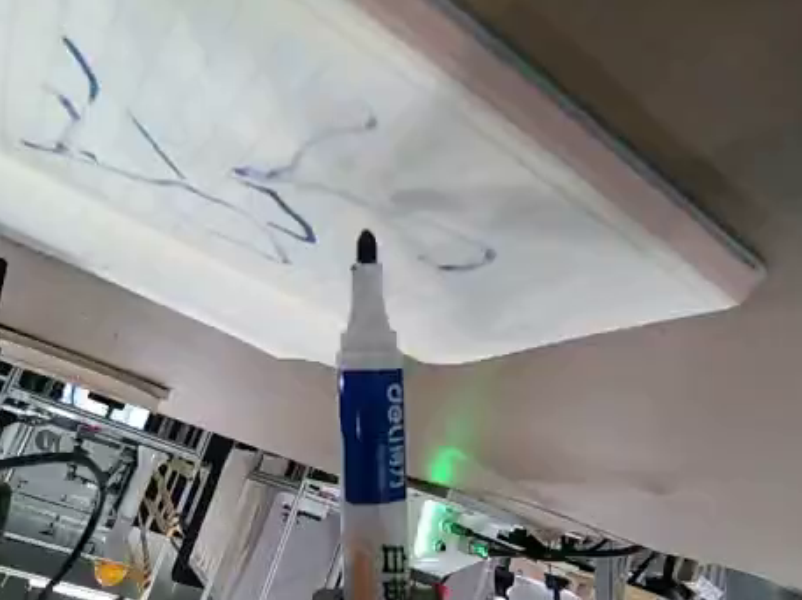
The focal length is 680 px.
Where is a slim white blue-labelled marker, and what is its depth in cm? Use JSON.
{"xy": [372, 409], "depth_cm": 12.6}
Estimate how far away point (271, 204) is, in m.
0.17
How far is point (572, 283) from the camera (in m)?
0.16
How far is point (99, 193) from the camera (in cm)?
20.0
